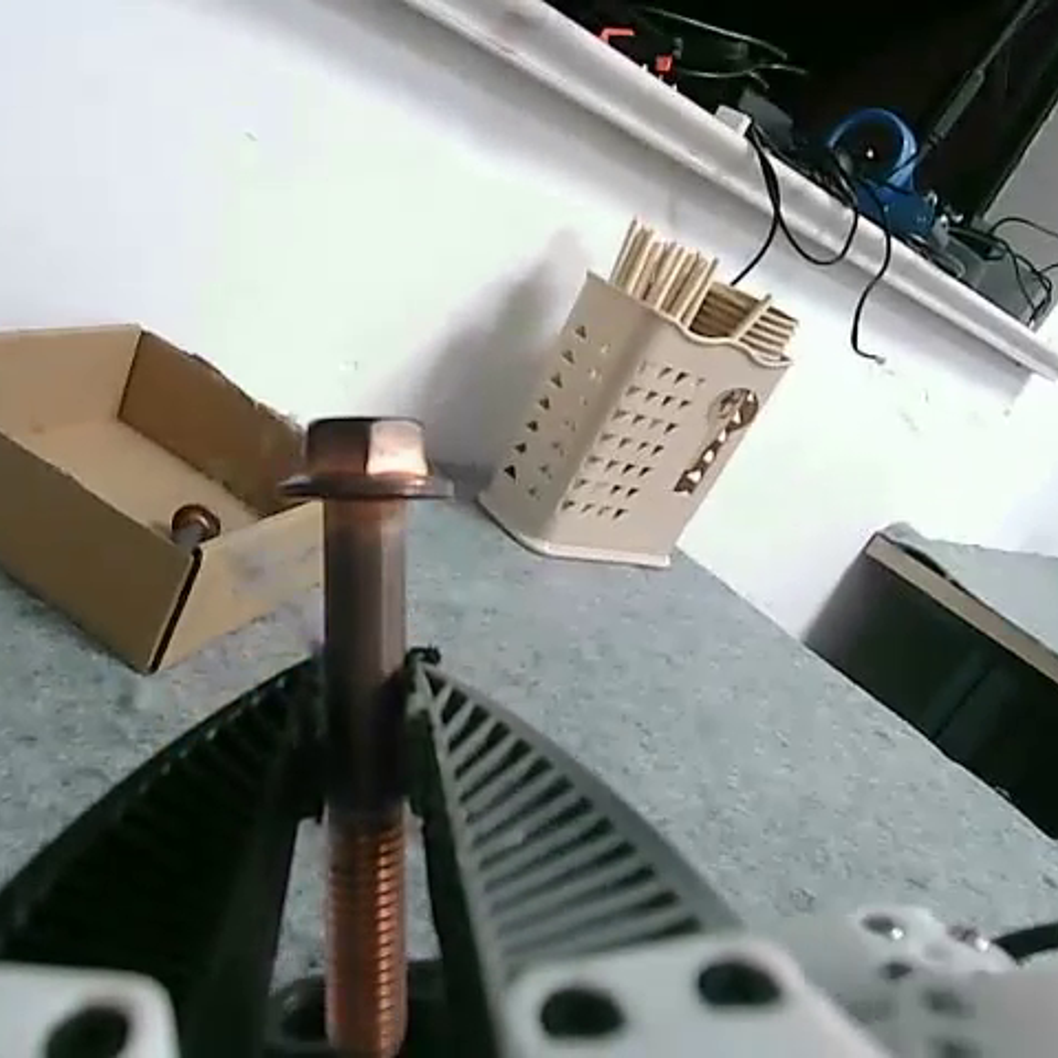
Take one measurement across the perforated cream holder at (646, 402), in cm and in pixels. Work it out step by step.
Physical span: about 15.7 cm
Opposite edges: (566, 556), (685, 325)
Span in the image = sqrt((685 - 566)^2 + (556 - 325)^2) = 260 px
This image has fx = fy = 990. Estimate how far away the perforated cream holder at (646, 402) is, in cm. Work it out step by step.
Distance from the camera = focal length * physical span / span in the image = 990 * 15.7 / 260 = 59.8 cm
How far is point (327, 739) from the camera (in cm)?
11.8
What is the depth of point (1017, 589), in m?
1.17
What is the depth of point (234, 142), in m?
0.48
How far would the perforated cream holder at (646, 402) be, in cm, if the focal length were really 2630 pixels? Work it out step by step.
Distance from the camera = focal length * physical span / span in the image = 2630 * 15.7 / 260 = 158.8 cm
